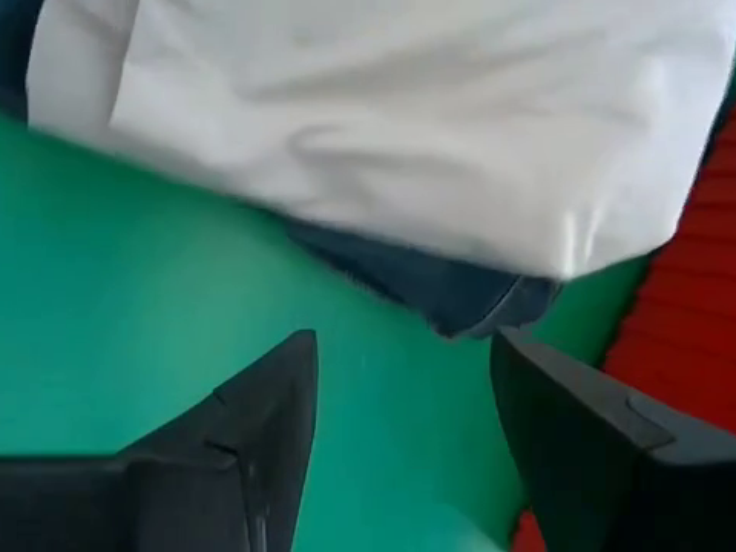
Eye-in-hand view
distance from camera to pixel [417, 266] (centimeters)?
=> It's about 24.9 cm away.
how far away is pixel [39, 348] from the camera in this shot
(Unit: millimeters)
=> Roughly 245 mm.
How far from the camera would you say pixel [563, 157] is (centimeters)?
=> 21.7 cm.
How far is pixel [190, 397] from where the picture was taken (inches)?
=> 11.1 in, roughly.
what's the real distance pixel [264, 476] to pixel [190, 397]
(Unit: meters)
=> That's roughly 0.237 m.
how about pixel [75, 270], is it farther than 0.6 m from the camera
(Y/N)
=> N
